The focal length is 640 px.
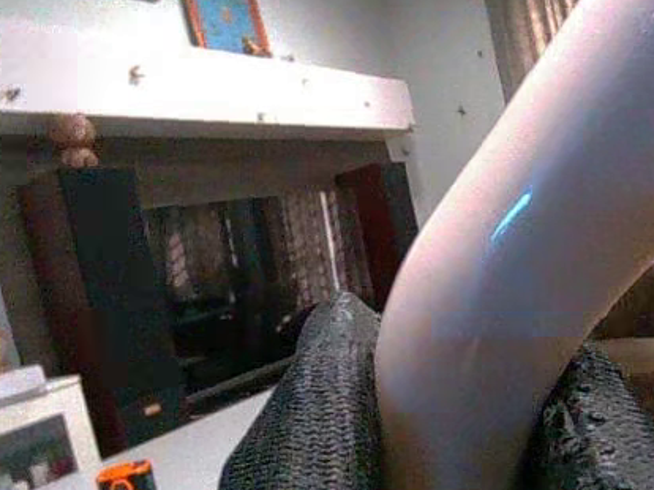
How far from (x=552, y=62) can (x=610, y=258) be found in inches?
0.87

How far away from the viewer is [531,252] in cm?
6.5

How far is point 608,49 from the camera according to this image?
63 millimetres

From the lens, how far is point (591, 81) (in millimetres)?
64

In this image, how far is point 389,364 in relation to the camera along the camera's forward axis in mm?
74

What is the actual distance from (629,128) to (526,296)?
0.02 m

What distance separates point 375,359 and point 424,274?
15 mm

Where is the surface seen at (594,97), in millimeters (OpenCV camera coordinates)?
(27, -15, 63)

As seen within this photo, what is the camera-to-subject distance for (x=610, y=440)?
0.06 metres

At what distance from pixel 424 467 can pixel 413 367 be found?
12mm

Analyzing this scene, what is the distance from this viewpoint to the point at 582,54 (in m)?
0.07

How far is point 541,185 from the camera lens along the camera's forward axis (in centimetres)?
6.5

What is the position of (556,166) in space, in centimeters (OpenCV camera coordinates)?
(2.4, -0.8, 6.5)

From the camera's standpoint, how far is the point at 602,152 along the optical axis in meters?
0.06

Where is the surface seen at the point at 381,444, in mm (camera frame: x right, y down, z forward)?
(6, 23, 74)

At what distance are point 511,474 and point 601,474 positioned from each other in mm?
14

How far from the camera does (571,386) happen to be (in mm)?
69
